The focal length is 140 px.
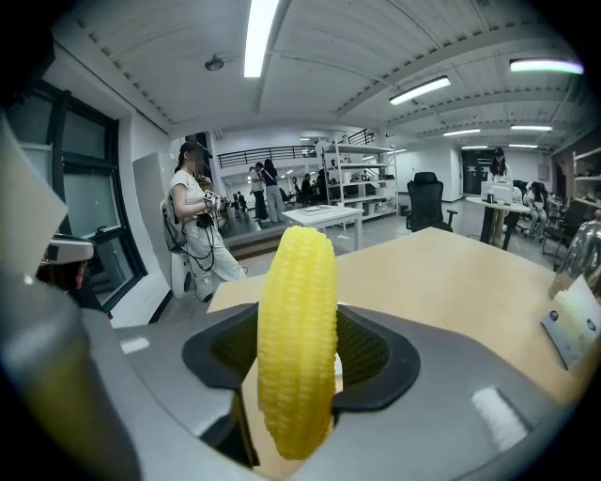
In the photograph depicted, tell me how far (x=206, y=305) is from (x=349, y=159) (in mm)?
3615

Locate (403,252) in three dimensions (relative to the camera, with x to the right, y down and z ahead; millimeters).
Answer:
(368, 62, 452)

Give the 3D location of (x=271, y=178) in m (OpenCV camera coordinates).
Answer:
(-0.728, -1.367, 3.206)

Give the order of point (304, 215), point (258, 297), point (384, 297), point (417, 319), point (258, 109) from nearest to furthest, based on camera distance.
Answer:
1. point (417, 319)
2. point (384, 297)
3. point (258, 297)
4. point (304, 215)
5. point (258, 109)

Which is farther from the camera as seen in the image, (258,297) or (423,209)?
(423,209)

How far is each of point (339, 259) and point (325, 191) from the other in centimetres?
340.5

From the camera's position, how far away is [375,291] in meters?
0.313

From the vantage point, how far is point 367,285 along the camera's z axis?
341 millimetres

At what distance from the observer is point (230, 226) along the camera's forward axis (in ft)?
12.672

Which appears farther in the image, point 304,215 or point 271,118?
point 271,118

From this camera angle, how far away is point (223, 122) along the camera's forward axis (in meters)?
2.160

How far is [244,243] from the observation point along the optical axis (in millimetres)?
2812

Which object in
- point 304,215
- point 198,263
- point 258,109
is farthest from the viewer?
point 258,109

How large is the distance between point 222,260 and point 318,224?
83.6 cm

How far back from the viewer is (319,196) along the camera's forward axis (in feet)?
12.479

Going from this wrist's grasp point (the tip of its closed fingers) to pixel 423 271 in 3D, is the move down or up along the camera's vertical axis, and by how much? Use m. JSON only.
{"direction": "down", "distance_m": 0.053}

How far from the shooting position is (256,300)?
1.123ft

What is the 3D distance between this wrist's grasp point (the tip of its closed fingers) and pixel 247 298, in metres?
0.307

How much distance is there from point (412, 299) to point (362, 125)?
175.00 inches

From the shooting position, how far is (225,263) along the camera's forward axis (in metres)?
1.080

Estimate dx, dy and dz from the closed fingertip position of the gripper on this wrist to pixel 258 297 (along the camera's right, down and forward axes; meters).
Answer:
(-0.110, 0.113, 0.247)

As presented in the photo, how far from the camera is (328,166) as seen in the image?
10.674 ft

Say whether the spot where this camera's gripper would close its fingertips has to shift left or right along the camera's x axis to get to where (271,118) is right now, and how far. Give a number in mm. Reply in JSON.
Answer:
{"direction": "left", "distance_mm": 636}

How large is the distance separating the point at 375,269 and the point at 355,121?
4226 millimetres

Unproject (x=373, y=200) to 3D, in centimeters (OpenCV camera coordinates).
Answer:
(185.8, -91.1, 343.7)

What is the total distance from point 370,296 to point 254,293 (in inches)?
11.99

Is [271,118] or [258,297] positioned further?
[271,118]
